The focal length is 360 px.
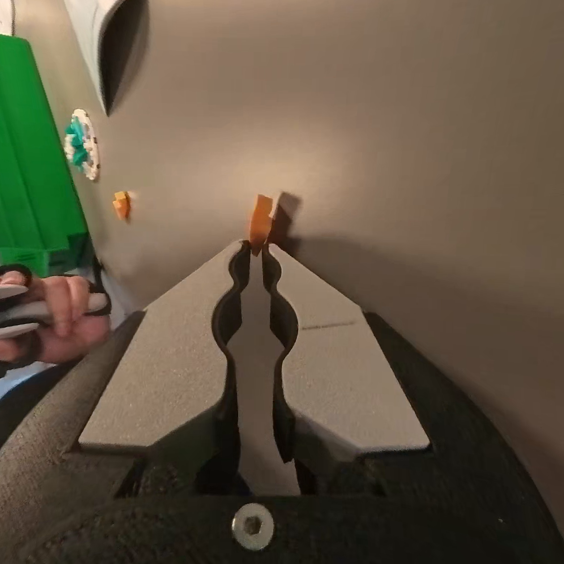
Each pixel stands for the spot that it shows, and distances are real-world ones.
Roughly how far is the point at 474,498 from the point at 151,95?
231 mm

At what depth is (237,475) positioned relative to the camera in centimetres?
24.2

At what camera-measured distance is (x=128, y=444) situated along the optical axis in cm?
6.3

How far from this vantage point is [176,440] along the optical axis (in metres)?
0.065

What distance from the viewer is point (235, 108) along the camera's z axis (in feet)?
0.490

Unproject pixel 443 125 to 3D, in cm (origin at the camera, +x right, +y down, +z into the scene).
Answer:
(3.9, -3.8, 9.0)

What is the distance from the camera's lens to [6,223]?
1.213 feet

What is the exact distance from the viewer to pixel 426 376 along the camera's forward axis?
8.0 cm

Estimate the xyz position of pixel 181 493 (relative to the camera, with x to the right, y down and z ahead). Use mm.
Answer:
(-16, 34, 57)

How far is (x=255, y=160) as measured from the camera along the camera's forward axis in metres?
0.148

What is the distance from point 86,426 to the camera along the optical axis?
0.066 metres

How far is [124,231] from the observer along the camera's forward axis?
0.313m

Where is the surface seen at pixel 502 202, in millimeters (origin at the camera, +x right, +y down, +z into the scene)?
(49, -18, 85)
